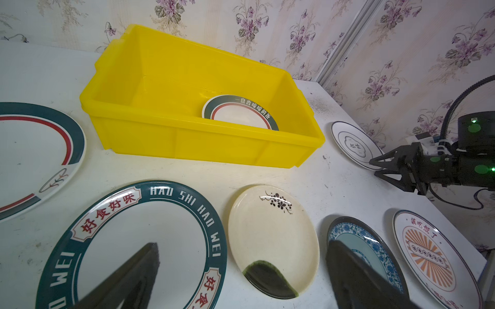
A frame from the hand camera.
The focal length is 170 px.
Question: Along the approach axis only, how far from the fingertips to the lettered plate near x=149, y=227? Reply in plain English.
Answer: The along-axis distance from the fingertips to the lettered plate near x=149, y=227 works out to 4.0 inches.

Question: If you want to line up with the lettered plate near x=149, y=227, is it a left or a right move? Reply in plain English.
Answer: To grasp the lettered plate near x=149, y=227, the jaws have to slide left.

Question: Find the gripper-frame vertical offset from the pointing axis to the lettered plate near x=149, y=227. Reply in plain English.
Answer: The gripper's vertical error to the lettered plate near x=149, y=227, expressed in its own frame, is 3.8 inches down.

